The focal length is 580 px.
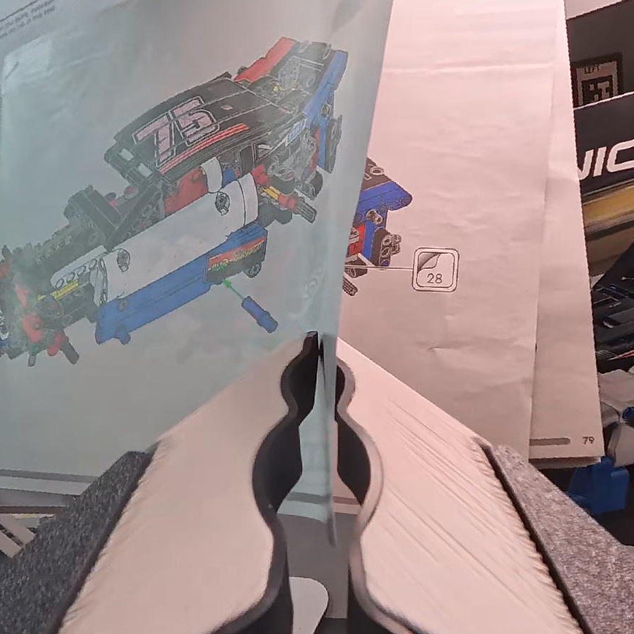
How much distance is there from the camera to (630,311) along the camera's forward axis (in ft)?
1.004

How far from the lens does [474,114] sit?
0.223 metres

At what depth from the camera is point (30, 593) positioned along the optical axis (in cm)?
6.8

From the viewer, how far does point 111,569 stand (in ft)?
0.233

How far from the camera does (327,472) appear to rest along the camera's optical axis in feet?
0.438

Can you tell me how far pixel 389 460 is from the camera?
0.091m

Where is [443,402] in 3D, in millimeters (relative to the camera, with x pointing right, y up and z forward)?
(43, -31, 192)

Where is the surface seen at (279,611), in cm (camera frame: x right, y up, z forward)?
(-0.5, -3.7, 6.7)

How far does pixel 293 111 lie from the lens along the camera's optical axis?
0.623 ft

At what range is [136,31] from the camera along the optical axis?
0.825ft

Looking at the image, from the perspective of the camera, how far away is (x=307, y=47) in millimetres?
192

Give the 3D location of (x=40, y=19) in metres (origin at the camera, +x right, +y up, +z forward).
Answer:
(-0.136, 0.141, 0.310)
